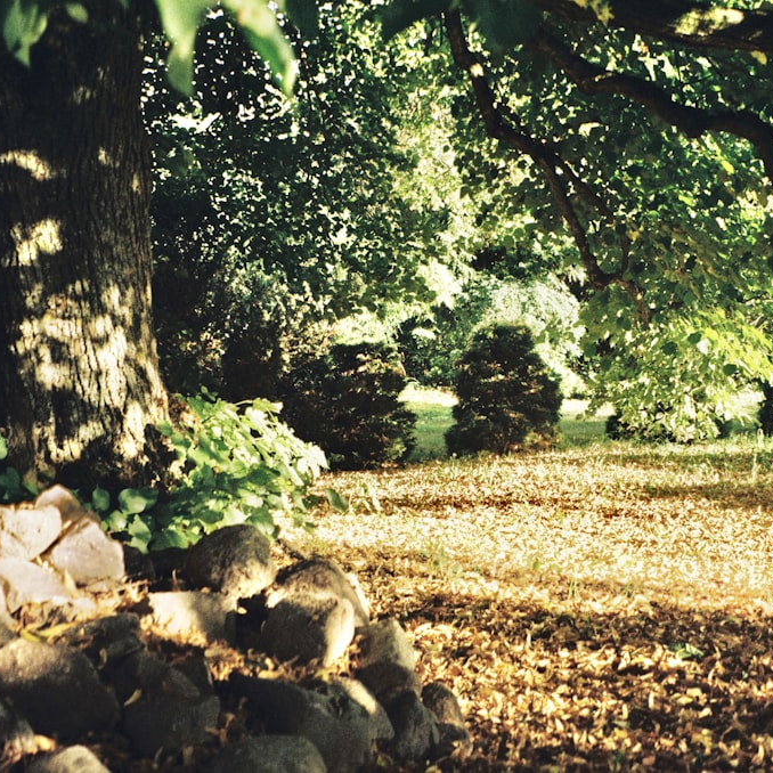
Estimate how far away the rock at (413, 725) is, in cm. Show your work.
Endpoints: (413, 691), (413, 761)
Physical span ≈ 25.7 cm
Span in the image = 761 − 691 = 70 px
Focal length ≈ 880 px
Depth = focal length × physical span ÷ span in the image = 880 × 25.7 ÷ 70 = 323.1 cm
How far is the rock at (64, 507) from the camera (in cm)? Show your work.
Endpoints: (44, 489), (98, 523)
Physical span ≈ 24.4 cm
Span in the image = √((98 − 44)² + (523 − 489)²) = 64 px
Depth = focal length × physical span ÷ span in the image = 880 × 24.4 ÷ 64 = 335.5 cm
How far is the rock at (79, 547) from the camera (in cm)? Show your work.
Endpoints: (62, 533), (120, 583)
Physical span ≈ 28.7 cm
Span in the image = √((120 − 62)² + (583 − 533)²) = 77 px
Depth = focal length × physical span ÷ span in the image = 880 × 28.7 ÷ 77 = 328.0 cm
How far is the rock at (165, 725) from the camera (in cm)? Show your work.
Endpoints: (122, 729), (219, 712)
Physical span ≈ 29.0 cm
Span in the image = √((219 − 122)² + (729 − 712)²) = 98 px
Depth = focal length × physical span ÷ span in the image = 880 × 29.0 ÷ 98 = 260.4 cm
